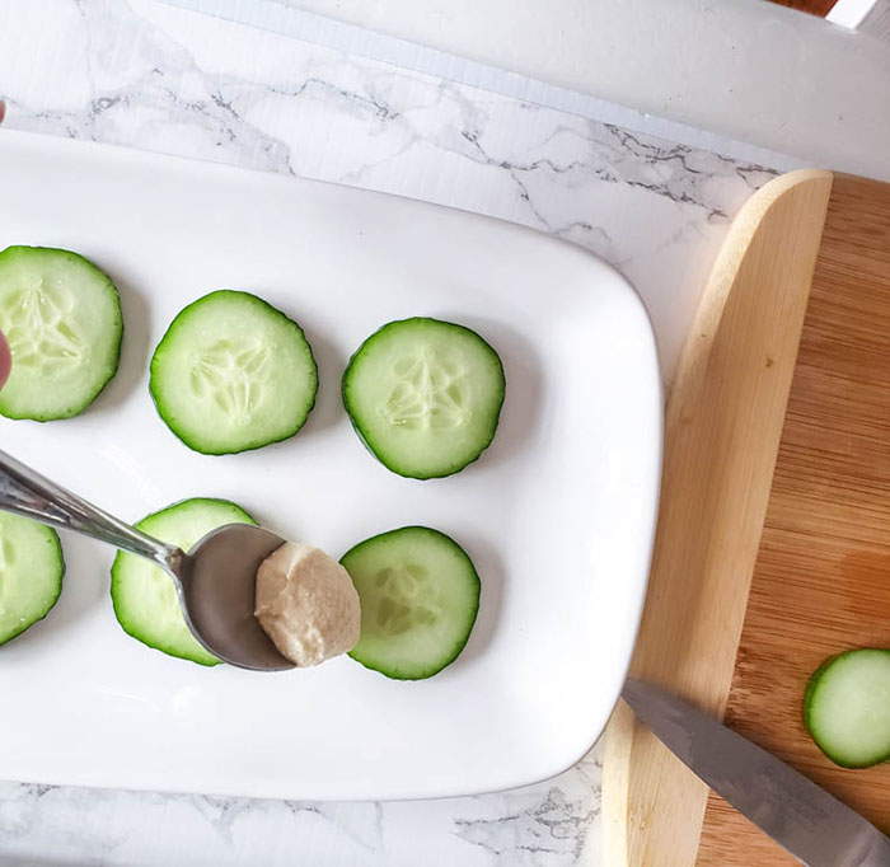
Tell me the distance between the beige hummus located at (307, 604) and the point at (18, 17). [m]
0.17 m
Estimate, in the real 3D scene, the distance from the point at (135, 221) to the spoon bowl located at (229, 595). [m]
0.10 m
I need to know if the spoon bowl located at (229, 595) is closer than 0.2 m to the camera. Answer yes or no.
no
